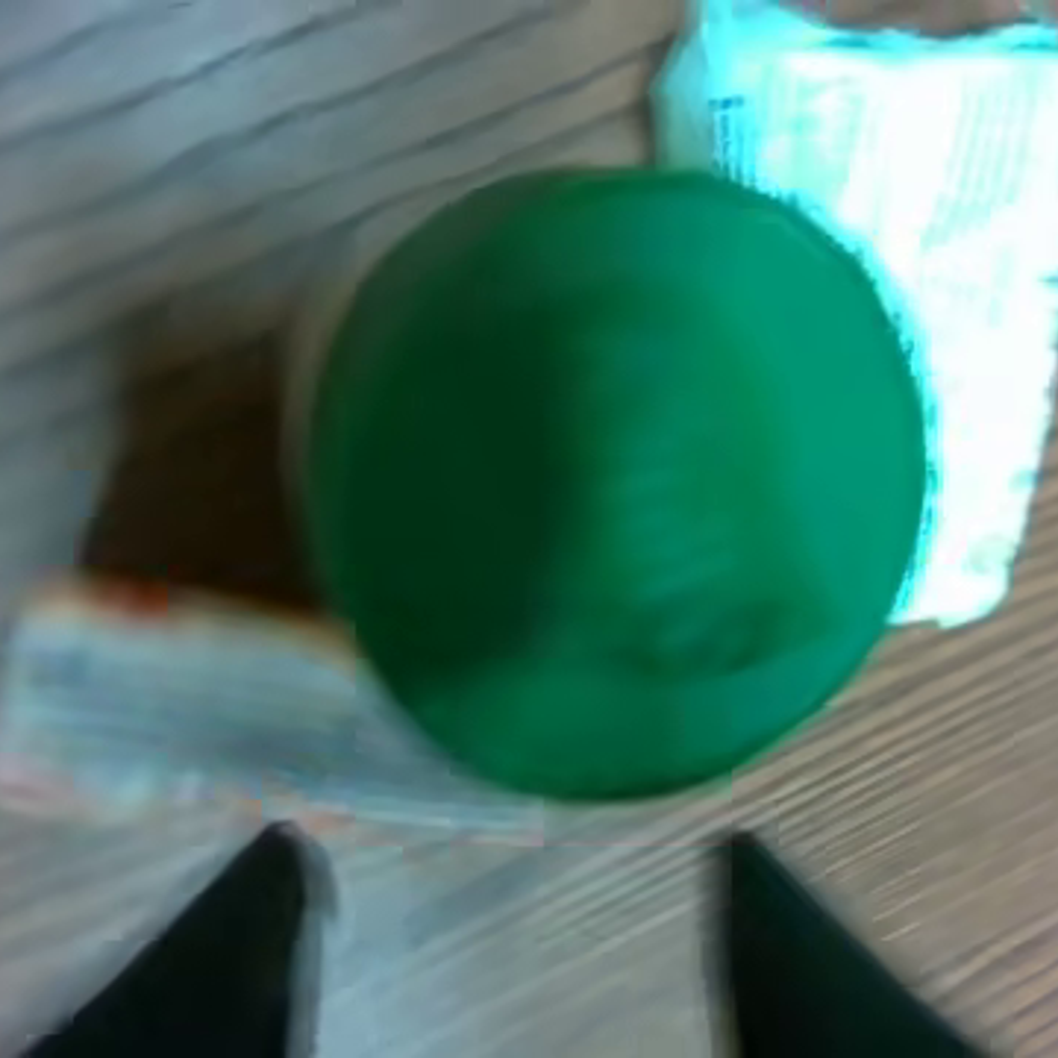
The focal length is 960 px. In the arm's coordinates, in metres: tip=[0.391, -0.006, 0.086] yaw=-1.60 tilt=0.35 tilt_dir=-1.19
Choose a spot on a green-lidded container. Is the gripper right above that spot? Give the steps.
Green-lidded container: at (618, 465)
Where the gripper would land: (508, 827)
Offset right in the picture ≈ 0.010 m
Offset up in the picture ≈ 0.040 m
Picture right, in the arm's axes = (cos(yaw), sin(yaw)) = (cos(-1.60), sin(-1.60)) = (-0.029, -1.000)
Picture up, in the arm's axes = (-sin(yaw), cos(yaw)) = (1.000, -0.029)
Move = offset right * picture right + offset up * picture up = 0.010 * (-0.029, -1.000) + 0.040 * (1.000, -0.029) = (0.040, -0.011) m
Goal = tip + move = (0.391, -0.006) + (0.040, -0.011) = (0.431, -0.017) m
Distance to move = sqrt(0.040^2 + (-0.011)^2) = 0.041 m
Lined up (within 0.02 m)? 0.041 >= 0.02, so no
